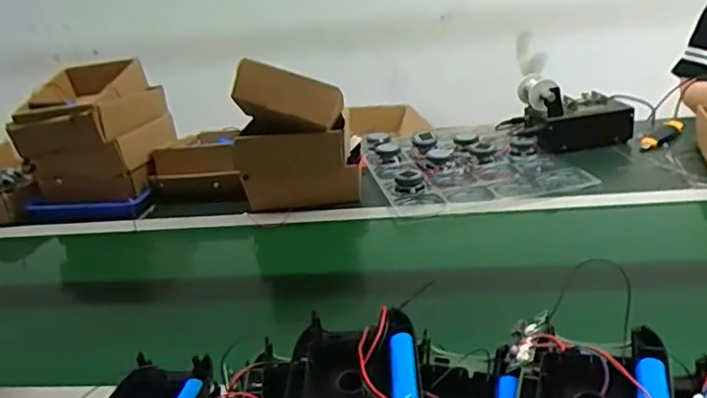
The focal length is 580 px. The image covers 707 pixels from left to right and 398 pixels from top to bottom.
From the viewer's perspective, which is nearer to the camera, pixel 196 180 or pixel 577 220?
pixel 577 220

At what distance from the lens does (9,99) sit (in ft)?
3.444

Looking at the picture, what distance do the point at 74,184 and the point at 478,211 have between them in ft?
2.470

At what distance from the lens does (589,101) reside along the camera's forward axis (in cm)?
116.8

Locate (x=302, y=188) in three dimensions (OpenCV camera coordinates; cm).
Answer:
(-9.1, -1.8, 103.1)

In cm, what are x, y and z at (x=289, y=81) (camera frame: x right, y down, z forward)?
(-10.0, -18.5, 91.7)

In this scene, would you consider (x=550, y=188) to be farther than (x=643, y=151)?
No

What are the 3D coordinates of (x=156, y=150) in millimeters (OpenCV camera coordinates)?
(-386, -95, 1141)

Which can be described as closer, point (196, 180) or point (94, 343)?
point (94, 343)

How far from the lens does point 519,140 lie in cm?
117.8

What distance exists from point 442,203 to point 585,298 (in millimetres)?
336

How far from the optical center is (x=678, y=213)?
3.009 ft

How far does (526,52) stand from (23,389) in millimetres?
2180

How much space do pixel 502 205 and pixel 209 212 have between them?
0.533 m

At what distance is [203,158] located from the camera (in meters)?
1.092

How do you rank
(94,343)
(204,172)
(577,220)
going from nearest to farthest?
1. (94,343)
2. (577,220)
3. (204,172)

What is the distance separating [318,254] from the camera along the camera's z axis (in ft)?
3.443

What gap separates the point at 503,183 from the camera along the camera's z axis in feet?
3.427

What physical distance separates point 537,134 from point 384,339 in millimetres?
828

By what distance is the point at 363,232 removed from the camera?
100.3 centimetres

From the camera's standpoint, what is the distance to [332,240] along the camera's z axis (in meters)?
1.022

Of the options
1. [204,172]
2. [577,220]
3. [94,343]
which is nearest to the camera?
[94,343]

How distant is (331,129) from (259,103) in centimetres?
13.2
